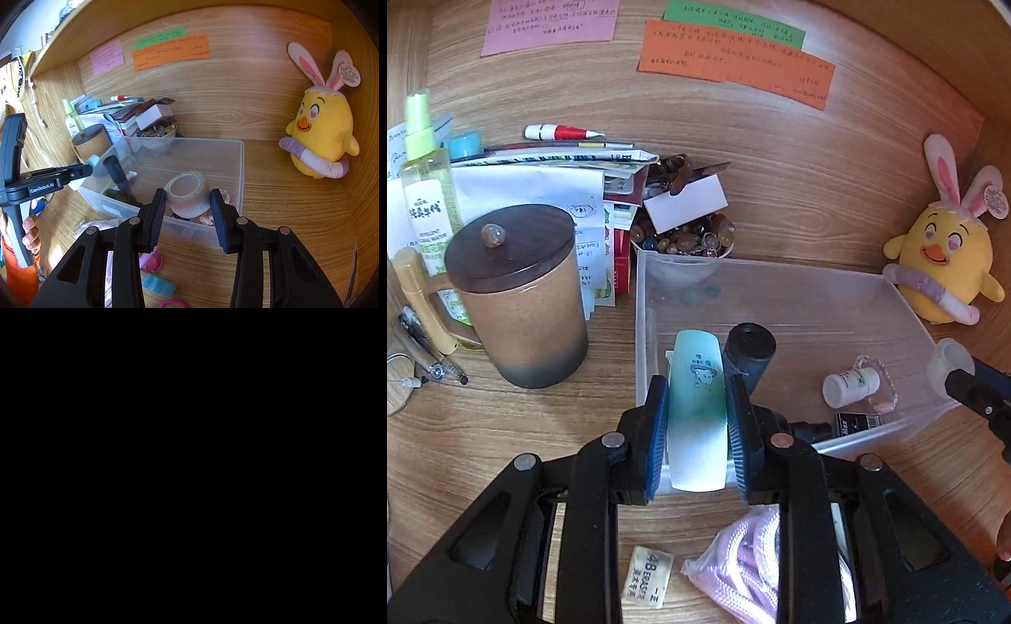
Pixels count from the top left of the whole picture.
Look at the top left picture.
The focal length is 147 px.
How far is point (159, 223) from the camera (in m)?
0.086
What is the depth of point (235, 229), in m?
0.070
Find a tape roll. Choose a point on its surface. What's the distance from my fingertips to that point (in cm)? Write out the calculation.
Where the fingertips would meet: at (188, 197), depth ≈ 12.9 cm
Tape roll: at (188, 198), depth ≈ 10.8 cm
Forward = object depth − fingertip depth = 10.8 − 12.9 = -2.1 cm
Right of the fingertips ≈ 0.0 cm
Down from the fingertips ≈ -0.6 cm
Straight-line distance = √(forward² + right² + down²) = √((-2.1)² + 0.0² + (-0.6)²) = 2.2 cm
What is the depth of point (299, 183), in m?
0.220
